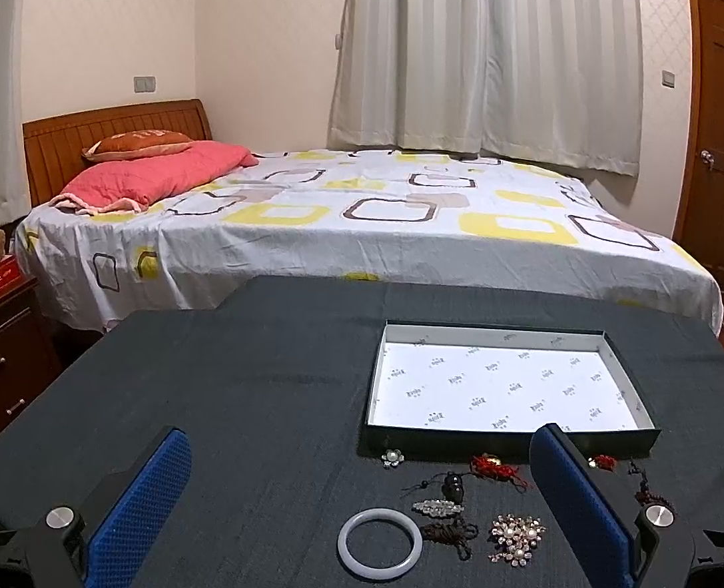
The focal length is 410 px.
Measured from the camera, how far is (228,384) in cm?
48.9

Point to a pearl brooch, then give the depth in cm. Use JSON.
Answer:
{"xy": [517, 539], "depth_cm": 28.8}

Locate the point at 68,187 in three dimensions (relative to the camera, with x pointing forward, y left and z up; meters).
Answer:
(1.180, 1.061, 0.403)

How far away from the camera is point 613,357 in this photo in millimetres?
486

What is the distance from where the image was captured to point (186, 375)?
50.5 cm

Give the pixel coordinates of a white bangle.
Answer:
(379, 545)

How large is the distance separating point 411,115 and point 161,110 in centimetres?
131.9

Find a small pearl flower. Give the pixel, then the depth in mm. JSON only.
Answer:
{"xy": [391, 457], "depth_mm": 380}

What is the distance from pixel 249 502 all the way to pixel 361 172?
4.587 ft

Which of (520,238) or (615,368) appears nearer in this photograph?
(615,368)

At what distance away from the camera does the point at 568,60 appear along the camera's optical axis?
1.65 m

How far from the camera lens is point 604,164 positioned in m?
1.84

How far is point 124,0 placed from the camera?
54.43 inches

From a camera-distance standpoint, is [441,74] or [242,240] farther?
[441,74]

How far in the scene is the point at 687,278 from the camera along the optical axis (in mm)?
691

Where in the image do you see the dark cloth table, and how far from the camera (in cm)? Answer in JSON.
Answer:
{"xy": [254, 403], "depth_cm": 45.8}

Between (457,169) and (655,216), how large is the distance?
4.477 feet

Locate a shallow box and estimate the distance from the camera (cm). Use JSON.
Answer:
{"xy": [507, 393], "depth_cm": 46.8}

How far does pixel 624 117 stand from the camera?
1715 mm

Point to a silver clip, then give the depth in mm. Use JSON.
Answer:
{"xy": [437, 507], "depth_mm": 325}

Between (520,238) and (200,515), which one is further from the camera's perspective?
(520,238)

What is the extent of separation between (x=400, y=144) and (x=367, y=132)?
0.613ft

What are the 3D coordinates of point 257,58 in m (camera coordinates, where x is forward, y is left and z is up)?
(2.043, 0.599, 1.365)
